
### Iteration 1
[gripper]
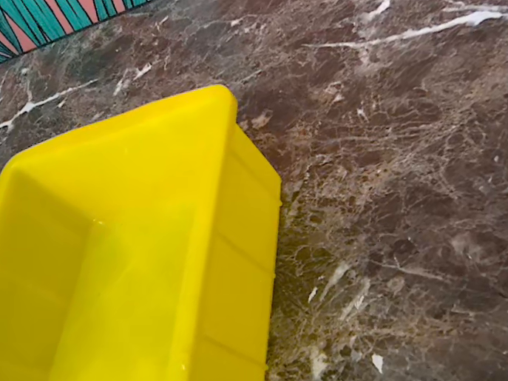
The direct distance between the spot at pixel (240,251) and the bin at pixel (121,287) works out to 0.12 m.
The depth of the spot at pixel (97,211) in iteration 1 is 0.35 m.
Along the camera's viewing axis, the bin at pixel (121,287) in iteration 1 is 0.33 m out.

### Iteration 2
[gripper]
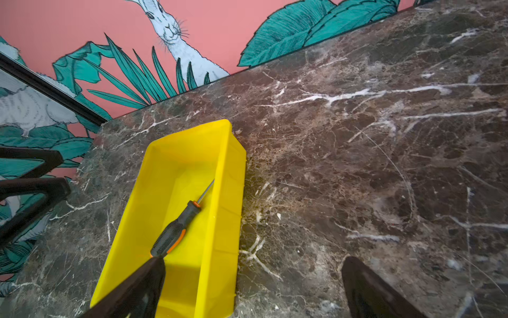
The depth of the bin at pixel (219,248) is 0.20 m.
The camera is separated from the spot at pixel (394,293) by 0.06 m.
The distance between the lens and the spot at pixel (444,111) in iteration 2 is 0.21 m.
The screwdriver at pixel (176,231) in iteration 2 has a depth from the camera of 0.27 m.
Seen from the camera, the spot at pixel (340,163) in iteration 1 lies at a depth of 0.29 m.
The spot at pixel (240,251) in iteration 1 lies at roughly 0.24 m from the camera.
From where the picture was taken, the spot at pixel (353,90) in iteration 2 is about 0.27 m away.
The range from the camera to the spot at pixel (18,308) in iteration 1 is 0.31 m.
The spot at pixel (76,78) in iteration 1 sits 0.51 m from the camera.
